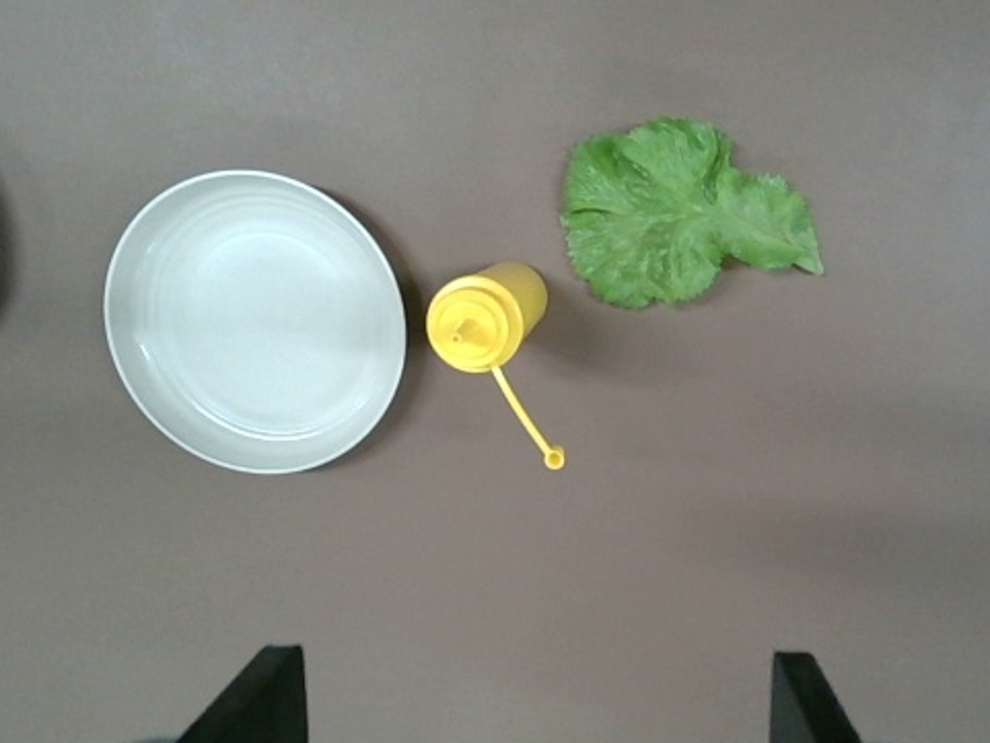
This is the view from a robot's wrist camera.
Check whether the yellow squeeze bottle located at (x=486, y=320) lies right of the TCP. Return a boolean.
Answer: false
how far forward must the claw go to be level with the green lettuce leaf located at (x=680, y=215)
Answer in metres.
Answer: 0.349 metres
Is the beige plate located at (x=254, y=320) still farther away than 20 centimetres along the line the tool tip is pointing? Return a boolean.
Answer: true
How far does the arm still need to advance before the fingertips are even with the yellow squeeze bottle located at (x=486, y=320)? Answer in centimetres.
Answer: 22.3 centimetres
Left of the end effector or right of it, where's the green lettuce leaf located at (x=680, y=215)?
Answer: right
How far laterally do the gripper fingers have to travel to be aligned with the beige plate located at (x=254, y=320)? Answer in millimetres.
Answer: left: 216 millimetres
